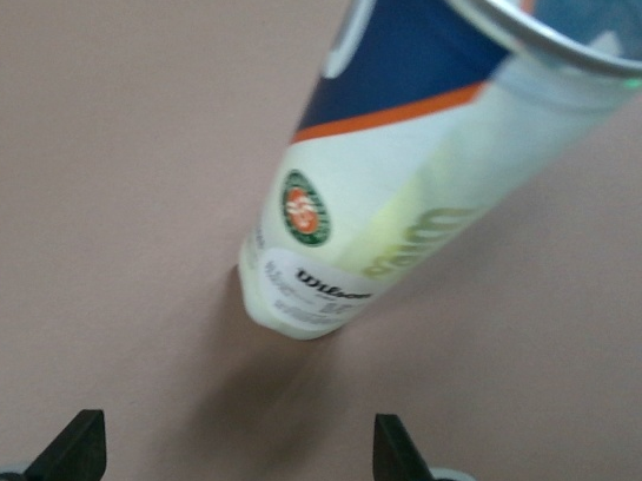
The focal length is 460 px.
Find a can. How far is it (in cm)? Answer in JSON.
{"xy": [359, 239], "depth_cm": 15.7}
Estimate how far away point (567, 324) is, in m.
0.318
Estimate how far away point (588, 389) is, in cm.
30.1
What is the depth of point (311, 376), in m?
0.259
